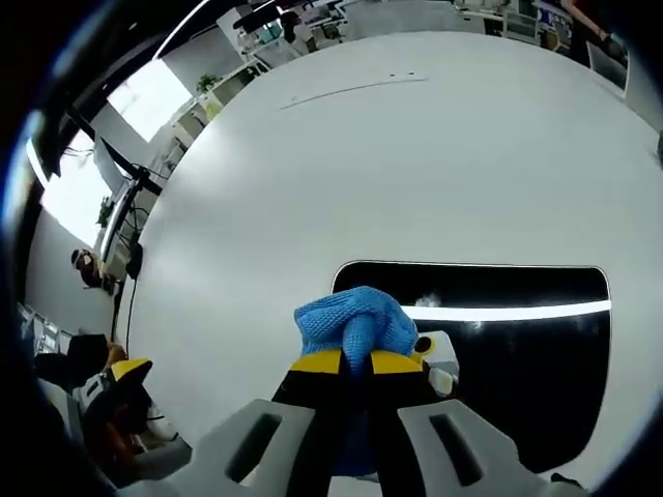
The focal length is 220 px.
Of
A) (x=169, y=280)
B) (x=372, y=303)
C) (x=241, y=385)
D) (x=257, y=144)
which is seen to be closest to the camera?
(x=372, y=303)

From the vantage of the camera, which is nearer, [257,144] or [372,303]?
[372,303]

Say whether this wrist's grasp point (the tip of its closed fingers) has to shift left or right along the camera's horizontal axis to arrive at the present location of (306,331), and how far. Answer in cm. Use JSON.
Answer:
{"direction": "left", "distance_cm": 3.1}

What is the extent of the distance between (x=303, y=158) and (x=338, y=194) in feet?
0.294

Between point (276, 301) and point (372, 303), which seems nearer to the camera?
point (372, 303)

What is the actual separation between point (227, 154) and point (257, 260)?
292 mm

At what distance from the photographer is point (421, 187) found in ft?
0.582

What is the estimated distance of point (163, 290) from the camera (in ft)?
0.849

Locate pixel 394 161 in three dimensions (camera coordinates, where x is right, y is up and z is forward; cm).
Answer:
(5.1, 9.0, 20.1)

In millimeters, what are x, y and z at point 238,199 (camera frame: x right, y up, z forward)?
(-142, 70, 266)

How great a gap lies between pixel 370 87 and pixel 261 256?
328 mm

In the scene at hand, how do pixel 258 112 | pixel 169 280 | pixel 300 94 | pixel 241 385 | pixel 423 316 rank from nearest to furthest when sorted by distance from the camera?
pixel 423 316
pixel 241 385
pixel 169 280
pixel 300 94
pixel 258 112

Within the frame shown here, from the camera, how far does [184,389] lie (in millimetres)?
170

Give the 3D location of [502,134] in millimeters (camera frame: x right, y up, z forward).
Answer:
(181, 133, 171)

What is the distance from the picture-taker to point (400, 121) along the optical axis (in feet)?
0.745

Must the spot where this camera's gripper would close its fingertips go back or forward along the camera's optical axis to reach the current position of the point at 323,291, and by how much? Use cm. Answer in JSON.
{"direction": "forward", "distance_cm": 4.0}

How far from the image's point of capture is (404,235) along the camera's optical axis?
0.164 meters

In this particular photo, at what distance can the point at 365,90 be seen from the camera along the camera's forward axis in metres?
0.296

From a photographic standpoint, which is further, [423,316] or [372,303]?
[423,316]

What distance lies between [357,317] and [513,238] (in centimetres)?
13.3

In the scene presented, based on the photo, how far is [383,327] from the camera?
10.8 centimetres

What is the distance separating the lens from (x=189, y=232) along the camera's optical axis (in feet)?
0.946

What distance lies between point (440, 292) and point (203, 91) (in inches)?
184.78

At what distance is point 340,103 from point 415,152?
0.191 meters

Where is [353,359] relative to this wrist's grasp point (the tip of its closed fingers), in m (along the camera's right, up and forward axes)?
(-0.006, 0.004, -0.034)

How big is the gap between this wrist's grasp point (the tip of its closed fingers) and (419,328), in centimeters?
3.7

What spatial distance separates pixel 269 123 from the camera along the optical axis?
1.150 feet
